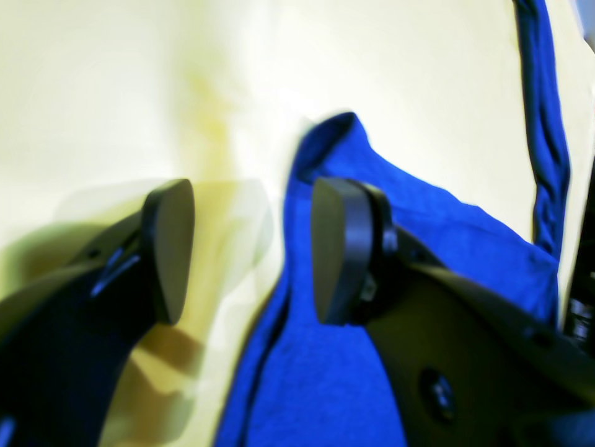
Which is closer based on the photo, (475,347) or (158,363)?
(475,347)

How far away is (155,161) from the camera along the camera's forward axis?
118mm

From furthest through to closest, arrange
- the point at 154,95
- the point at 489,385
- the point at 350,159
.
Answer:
the point at 350,159, the point at 154,95, the point at 489,385

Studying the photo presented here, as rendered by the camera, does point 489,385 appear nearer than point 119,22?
Yes

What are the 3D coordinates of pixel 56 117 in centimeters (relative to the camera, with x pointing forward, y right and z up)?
(9.7, -7.4, 3.3)

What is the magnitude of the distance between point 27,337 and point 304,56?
0.501ft

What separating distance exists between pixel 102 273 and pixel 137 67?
7.7 centimetres

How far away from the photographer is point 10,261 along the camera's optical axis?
92 millimetres

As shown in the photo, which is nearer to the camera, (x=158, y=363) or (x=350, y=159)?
(x=158, y=363)

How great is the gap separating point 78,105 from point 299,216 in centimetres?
9.9

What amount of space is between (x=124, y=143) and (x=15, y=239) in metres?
0.044

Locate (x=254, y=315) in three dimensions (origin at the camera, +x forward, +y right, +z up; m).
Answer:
(0.151, -0.020, -0.042)

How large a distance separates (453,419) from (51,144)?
0.127 m

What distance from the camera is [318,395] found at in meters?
0.186

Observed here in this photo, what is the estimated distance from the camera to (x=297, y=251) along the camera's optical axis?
6.41 inches

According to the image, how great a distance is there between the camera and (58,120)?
0.097 metres

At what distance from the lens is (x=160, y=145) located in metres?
0.119

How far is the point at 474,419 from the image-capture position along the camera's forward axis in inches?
2.53

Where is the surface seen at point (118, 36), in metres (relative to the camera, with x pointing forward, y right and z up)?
(0.106, -0.059, 0.061)

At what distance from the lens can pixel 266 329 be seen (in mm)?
156

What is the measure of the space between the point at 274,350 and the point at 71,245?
3.94 inches

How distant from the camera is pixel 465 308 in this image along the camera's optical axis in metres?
0.066

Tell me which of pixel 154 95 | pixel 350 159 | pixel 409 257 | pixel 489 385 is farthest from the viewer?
pixel 350 159
